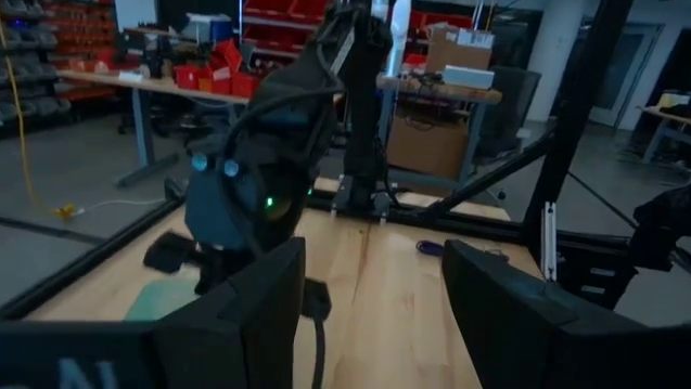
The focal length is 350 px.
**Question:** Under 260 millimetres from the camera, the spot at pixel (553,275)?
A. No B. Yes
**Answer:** A

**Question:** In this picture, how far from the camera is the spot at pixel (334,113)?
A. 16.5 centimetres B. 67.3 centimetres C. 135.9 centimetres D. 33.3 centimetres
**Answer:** D

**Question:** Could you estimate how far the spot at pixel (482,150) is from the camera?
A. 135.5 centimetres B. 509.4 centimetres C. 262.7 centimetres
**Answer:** C

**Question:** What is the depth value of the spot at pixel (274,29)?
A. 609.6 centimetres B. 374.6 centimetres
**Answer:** B

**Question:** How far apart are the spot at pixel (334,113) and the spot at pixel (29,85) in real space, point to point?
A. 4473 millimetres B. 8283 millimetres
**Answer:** A

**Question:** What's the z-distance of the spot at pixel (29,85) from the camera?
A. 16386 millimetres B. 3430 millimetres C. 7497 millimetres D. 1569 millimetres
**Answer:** B

